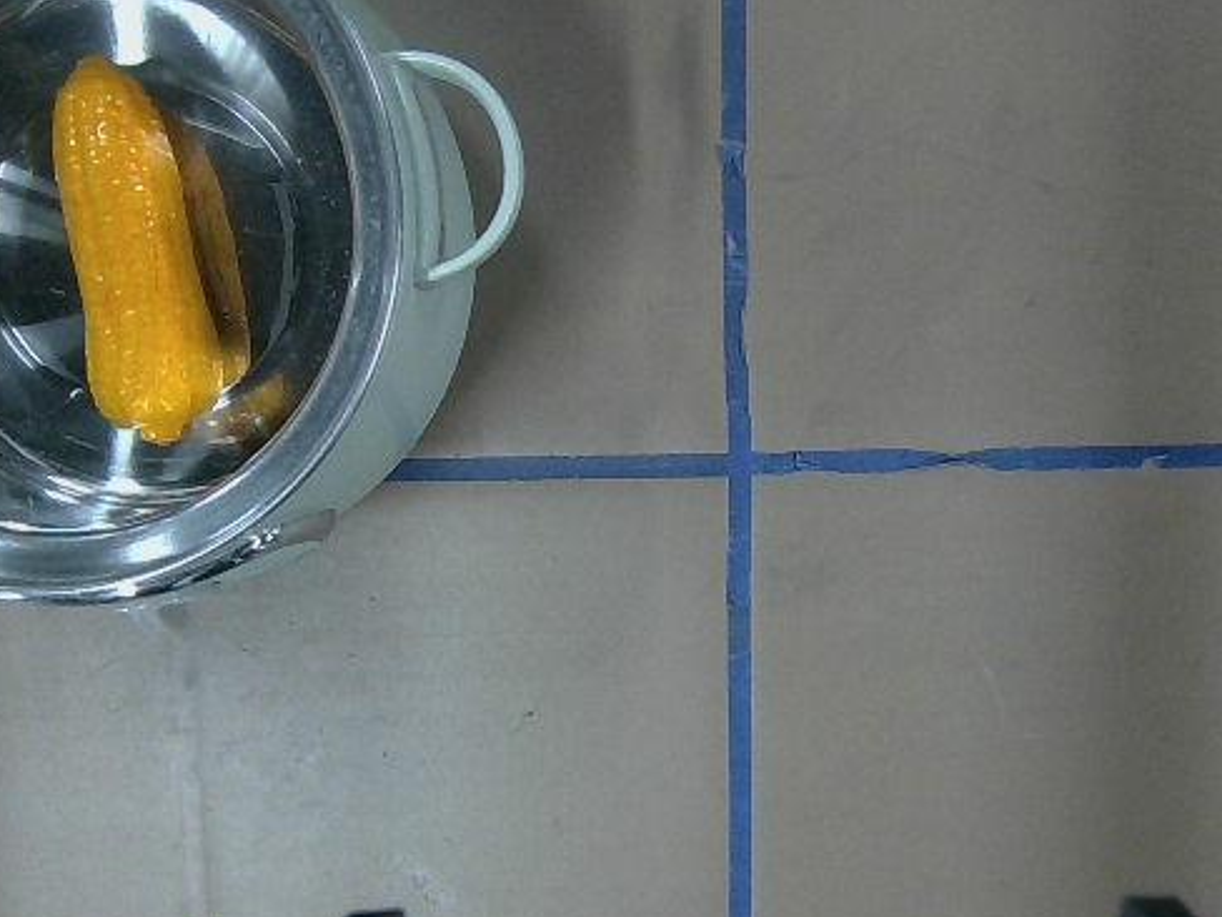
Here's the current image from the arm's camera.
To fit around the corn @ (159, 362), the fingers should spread 4.0cm.
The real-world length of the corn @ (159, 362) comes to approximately 13.1cm.
